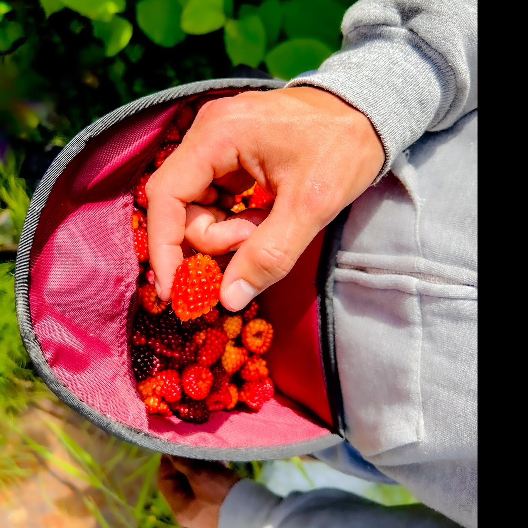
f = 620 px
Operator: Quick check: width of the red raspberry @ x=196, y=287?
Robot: 1.9 cm
